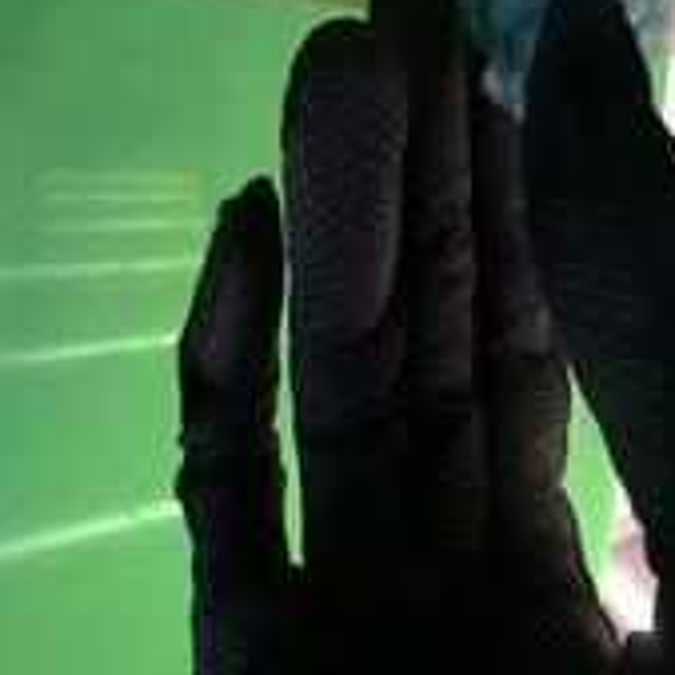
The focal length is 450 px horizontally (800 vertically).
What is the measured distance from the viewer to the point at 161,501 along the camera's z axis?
42.3 cm

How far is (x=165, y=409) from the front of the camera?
407 millimetres

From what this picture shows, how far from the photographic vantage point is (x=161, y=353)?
39.8cm

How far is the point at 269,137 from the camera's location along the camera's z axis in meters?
0.404

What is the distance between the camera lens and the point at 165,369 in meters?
0.401

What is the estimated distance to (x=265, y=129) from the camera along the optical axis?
40.1 centimetres

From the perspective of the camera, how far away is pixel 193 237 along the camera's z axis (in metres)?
0.390

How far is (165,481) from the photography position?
42.1 cm
